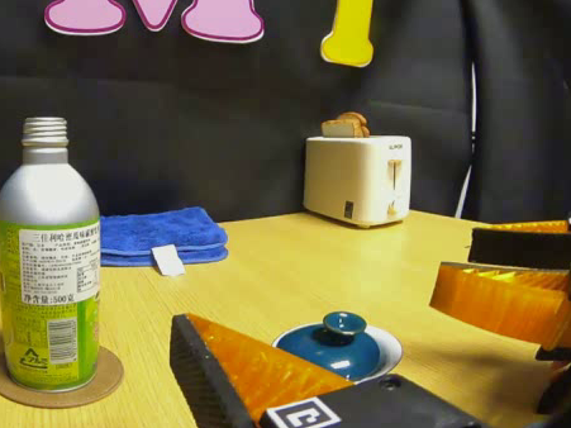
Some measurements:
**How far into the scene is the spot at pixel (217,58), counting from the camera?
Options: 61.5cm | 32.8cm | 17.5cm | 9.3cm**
61.5cm

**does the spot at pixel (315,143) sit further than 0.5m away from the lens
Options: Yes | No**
Yes

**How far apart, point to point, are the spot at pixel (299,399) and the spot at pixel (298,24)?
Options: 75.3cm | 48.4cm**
75.3cm

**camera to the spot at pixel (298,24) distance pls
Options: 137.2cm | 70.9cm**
70.9cm

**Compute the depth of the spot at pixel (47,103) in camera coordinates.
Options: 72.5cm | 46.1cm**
46.1cm

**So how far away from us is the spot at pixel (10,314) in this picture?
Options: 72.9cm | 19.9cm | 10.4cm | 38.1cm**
19.9cm

